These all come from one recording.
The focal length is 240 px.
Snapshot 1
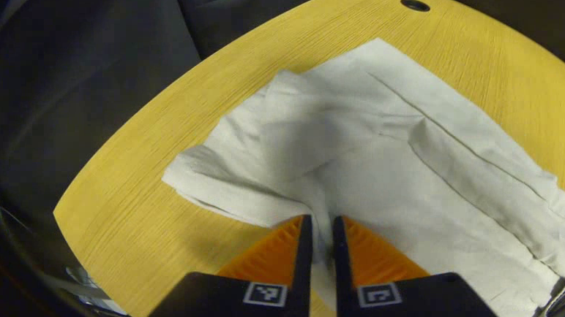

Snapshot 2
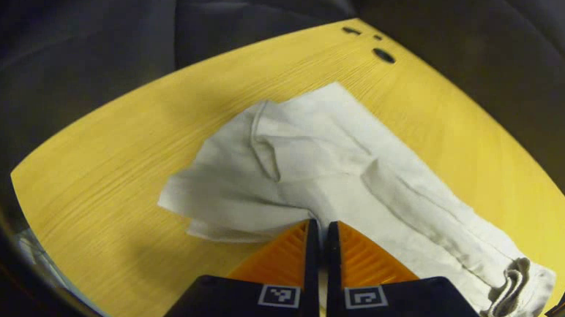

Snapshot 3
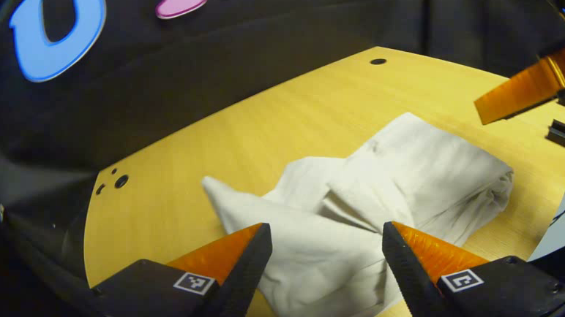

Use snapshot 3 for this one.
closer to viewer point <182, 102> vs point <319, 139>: point <319, 139>
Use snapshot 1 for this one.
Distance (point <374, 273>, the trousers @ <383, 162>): 104 mm
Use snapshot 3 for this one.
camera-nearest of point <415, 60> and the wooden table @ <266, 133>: the wooden table @ <266, 133>
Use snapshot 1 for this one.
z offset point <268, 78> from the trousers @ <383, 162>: 68 mm
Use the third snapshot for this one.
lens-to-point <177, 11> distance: 345 mm
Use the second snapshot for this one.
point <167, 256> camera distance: 149 mm
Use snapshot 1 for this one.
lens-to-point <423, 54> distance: 222 mm
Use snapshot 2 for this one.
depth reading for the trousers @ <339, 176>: 202 mm
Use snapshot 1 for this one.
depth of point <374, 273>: 88 mm
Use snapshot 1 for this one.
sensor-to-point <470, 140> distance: 151 mm
